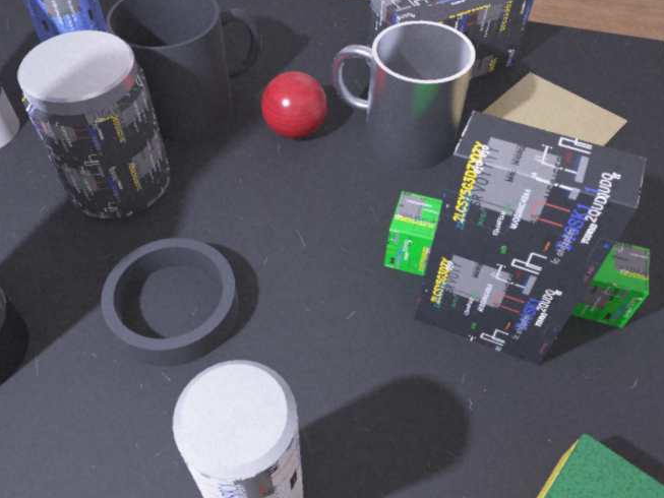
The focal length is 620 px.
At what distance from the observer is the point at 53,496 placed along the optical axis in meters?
0.37

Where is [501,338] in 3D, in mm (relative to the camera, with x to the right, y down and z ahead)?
(113, 60, 419)

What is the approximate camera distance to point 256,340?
1.420 feet

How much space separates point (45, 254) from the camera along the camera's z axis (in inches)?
18.67

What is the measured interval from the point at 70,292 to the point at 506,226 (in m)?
0.31

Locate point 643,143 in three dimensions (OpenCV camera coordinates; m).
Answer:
(0.273, -0.092, 0.557)

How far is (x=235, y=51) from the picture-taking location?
0.63 m

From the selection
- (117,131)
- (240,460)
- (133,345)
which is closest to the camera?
(240,460)

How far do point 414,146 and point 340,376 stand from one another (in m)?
0.20

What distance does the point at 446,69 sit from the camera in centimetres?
52.8

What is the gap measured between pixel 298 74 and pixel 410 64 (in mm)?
98

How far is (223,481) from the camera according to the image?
252mm

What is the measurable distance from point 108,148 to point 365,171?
211mm

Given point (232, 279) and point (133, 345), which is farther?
point (232, 279)

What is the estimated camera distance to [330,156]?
54.3 cm

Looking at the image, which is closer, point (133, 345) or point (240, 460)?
point (240, 460)

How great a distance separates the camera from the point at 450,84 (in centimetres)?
46.8
